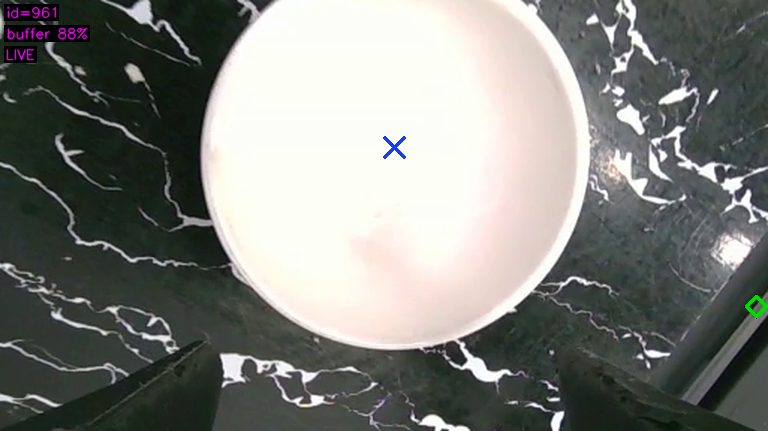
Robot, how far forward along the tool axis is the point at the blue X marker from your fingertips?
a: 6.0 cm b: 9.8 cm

b: 9.8 cm

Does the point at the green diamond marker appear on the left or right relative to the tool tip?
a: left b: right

b: right

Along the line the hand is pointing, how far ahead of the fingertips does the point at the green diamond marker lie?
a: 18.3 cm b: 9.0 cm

b: 9.0 cm

